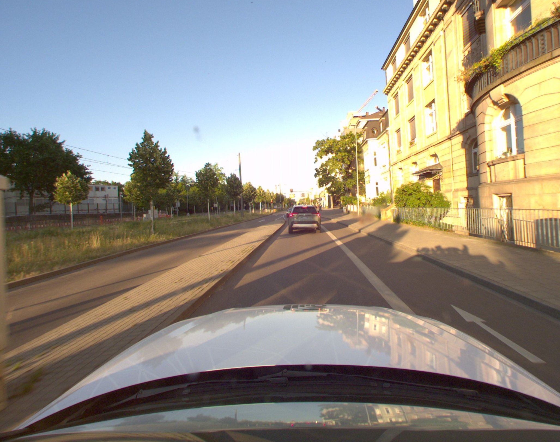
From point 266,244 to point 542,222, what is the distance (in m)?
9.40

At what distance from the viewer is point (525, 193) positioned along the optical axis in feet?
25.9

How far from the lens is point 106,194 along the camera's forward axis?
64436 mm

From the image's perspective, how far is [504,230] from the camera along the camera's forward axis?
7.62 m

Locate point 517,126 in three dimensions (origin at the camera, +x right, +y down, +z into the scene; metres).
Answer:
(8.43, -3.30, 8.53)

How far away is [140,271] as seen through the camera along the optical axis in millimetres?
7669

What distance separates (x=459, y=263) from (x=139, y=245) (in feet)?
39.5

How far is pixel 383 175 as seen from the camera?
3192 centimetres

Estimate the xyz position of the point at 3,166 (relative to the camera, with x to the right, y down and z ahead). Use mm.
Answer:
(-41391, -8228, 42964)

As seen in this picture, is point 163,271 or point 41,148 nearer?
point 163,271

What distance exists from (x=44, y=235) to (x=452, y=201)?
28962 mm

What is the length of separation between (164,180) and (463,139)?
59.8ft

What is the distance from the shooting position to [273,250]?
9.39 meters

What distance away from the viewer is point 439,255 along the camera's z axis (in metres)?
6.97

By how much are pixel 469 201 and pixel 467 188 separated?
0.89 m

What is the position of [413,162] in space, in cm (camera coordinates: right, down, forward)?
(1187, -515, 2224)

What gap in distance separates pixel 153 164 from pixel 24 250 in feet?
24.2

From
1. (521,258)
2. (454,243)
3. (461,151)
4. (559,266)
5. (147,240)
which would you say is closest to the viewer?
(559,266)

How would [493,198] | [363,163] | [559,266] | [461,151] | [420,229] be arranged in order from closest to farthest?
[559,266]
[493,198]
[420,229]
[461,151]
[363,163]

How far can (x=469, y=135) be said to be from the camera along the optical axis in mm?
14196

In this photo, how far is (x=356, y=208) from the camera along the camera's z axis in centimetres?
3204

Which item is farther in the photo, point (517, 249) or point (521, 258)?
point (517, 249)

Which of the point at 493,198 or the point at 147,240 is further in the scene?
the point at 147,240
